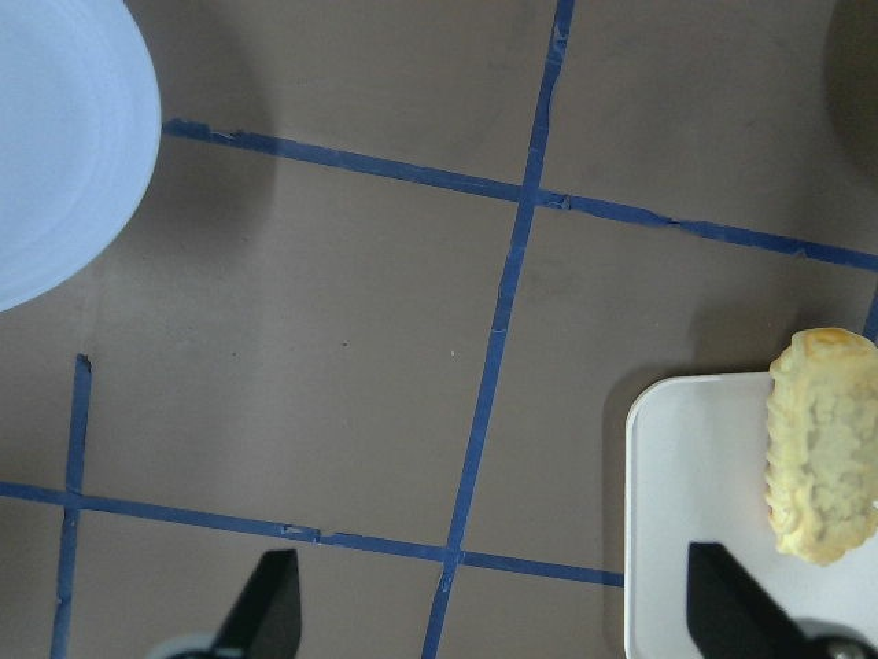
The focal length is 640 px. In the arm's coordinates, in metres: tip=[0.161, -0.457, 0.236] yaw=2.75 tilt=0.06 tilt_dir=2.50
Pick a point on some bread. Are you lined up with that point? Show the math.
Bread: at (821, 474)
Where the gripper would land: (441, 374)
Error right in the image: about 0.220 m
Error up in the image: about -0.059 m
Image right, in the arm's axes = (cos(yaw), sin(yaw)) = (cos(2.75), sin(2.75)) = (-0.924, 0.382)
Image up, in the arm's axes = (-sin(yaw), cos(yaw)) = (-0.382, -0.924)
Move = error right * image right + error up * image up = 0.220 * (-0.924, 0.382) + (-0.059) * (-0.382, -0.924) = (-0.181, 0.139) m
Target = tip + move = (0.161, -0.457) + (-0.181, 0.139) = (-0.020, -0.318) m
Distance to move = sqrt((-0.181)^2 + 0.139^2) = 0.228 m
Lined up (within 0.02 m)? 0.228 >= 0.02, so no
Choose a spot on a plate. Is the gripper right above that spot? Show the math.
Plate: at (80, 117)
Where the gripper would land: (441, 374)
Error right in the image: about -0.201 m
Error up in the image: about 0.157 m
Image right, in the arm's axes = (cos(yaw), sin(yaw)) = (cos(2.75), sin(2.75)) = (-0.924, 0.382)
Image up, in the arm's axes = (-sin(yaw), cos(yaw)) = (-0.382, -0.924)
Move = error right * image right + error up * image up = -0.201 * (-0.924, 0.382) + 0.157 * (-0.382, -0.924) = (0.126, -0.222) m
Target = tip + move = (0.161, -0.457) + (0.126, -0.222) = (0.287, -0.679) m
Distance to move = sqrt(0.126^2 + (-0.222)^2) = 0.255 m
Lined up (within 0.02 m)? 0.255 >= 0.02, so no
